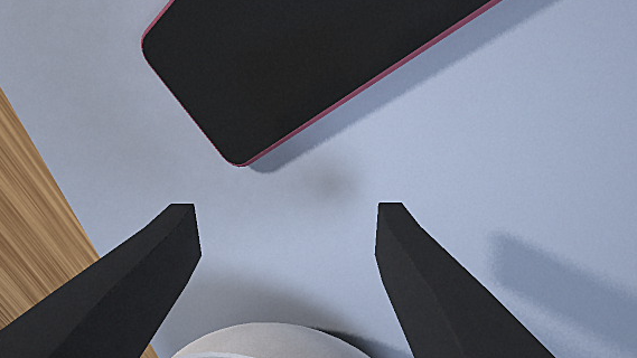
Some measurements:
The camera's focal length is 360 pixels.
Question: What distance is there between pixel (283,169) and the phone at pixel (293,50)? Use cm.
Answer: Going straight from pixel (283,169) to the phone at pixel (293,50) covers 5.5 cm.

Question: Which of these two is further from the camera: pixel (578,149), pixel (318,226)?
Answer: Between pixel (578,149) and pixel (318,226), the more distant from the lens is pixel (318,226).

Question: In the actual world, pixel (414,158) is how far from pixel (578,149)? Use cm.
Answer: A straight line from pixel (414,158) to pixel (578,149) would be 5.5 cm long.

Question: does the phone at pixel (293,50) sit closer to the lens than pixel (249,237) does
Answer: yes

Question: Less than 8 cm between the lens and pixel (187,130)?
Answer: no

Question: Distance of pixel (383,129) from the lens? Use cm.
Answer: The distance from the camera to pixel (383,129) comes out to 14.4 cm.

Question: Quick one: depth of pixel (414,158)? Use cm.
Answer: Relative to the camera, pixel (414,158) sits at a depth of 14.5 cm.

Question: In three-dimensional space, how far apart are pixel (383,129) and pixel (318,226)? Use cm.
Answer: Going straight from pixel (383,129) to pixel (318,226) covers 6.0 cm.

